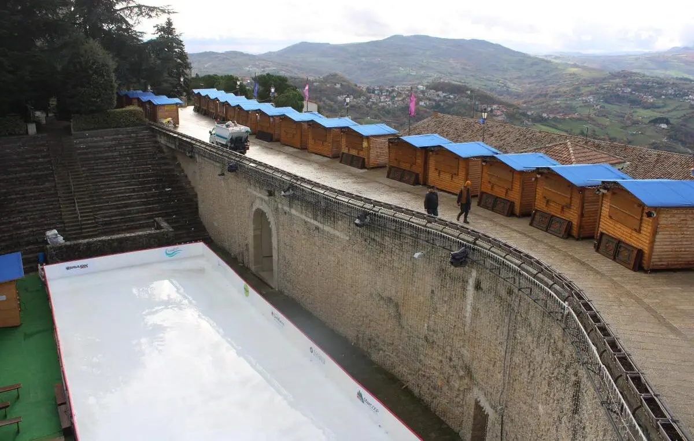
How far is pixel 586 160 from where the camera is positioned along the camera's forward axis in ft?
55.8

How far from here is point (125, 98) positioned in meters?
34.7

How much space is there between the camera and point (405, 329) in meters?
14.2

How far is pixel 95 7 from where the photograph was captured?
3195 centimetres

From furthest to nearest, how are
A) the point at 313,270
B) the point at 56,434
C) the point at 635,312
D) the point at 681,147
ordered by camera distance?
the point at 681,147 > the point at 313,270 > the point at 56,434 > the point at 635,312

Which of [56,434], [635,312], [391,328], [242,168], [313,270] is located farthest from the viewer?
[242,168]

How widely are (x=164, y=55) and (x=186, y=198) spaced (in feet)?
46.7

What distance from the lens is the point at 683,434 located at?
232 inches

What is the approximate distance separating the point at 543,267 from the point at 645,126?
140ft

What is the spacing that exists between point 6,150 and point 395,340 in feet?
70.0

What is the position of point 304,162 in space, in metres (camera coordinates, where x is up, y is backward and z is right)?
(2.54, -24.14, -1.87)

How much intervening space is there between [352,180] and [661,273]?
38.1ft

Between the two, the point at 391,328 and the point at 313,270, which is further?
the point at 313,270

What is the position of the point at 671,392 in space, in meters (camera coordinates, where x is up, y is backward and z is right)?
(-2.38, -7.58, 4.47)

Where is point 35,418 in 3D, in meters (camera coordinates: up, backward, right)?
(-4.69, -12.98, -7.36)

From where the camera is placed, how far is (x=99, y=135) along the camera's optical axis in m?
28.3

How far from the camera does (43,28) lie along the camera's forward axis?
2905cm

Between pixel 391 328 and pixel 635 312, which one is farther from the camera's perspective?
pixel 391 328

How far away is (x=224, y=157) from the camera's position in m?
22.4

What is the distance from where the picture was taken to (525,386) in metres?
10.2

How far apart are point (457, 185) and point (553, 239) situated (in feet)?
15.9

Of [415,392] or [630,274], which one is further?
[415,392]

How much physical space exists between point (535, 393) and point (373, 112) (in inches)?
2058
